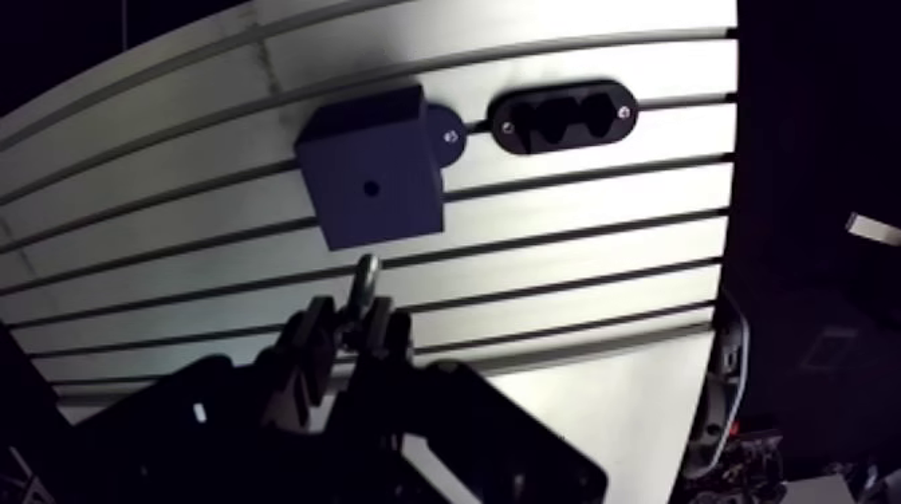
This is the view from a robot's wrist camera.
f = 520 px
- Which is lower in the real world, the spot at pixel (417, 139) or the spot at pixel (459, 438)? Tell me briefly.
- The one that's lower is the spot at pixel (417, 139).
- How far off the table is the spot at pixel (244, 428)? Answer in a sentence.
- Measured up from the table, the spot at pixel (244, 428) is at 27.7 centimeters.
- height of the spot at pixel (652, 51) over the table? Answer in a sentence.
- Measured up from the table, the spot at pixel (652, 51) is at 0.0 centimeters.
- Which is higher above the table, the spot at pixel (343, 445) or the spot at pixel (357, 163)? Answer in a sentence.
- Of the spot at pixel (343, 445) and the spot at pixel (357, 163), the spot at pixel (343, 445) is higher.
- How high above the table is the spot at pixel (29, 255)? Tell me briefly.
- The spot at pixel (29, 255) is 0.0 centimeters above the table.
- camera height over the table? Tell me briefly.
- The lens's height over the table is 33.8 centimeters.
